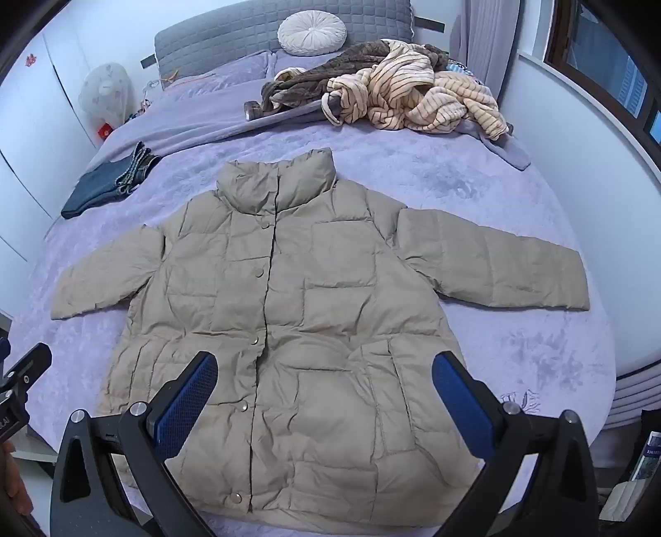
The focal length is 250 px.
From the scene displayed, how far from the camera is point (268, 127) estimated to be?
625 millimetres

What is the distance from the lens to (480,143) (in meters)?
0.551

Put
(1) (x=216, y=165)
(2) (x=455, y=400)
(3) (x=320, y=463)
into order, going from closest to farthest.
(2) (x=455, y=400), (3) (x=320, y=463), (1) (x=216, y=165)

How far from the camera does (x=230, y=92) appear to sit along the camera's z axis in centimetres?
75.9

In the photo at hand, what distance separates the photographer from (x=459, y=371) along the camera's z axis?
8.5 cm

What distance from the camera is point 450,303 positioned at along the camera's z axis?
0.348 metres

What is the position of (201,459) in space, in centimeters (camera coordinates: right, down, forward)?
(-14.9, 21.4, 22.7)

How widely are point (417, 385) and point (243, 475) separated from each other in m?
0.229

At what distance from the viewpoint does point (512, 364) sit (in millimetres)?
292

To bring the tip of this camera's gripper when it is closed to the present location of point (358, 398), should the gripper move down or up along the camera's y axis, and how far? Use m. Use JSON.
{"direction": "down", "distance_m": 0.097}

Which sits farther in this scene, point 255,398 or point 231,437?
point 255,398

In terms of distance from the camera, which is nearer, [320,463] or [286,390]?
[320,463]

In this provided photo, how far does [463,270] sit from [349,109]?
50.2 centimetres

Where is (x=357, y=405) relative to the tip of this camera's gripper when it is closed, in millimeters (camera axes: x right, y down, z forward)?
(37, 103, 137)

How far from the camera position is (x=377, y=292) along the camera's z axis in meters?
0.334

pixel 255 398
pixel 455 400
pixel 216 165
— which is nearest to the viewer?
pixel 455 400

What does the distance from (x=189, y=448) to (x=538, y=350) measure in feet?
1.750

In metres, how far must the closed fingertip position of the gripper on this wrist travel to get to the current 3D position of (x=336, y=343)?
0.199

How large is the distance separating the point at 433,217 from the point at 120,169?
899mm

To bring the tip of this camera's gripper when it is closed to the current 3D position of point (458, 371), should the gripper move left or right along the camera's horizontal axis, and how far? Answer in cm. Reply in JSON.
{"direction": "right", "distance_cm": 5.1}

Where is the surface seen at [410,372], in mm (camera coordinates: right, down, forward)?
(102, 107, 280)

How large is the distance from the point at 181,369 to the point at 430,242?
1.362ft

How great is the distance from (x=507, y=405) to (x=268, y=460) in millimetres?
271

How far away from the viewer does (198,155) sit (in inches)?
23.23

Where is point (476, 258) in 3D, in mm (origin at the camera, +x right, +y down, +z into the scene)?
(243, -39, 355)

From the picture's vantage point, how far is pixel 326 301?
0.341m
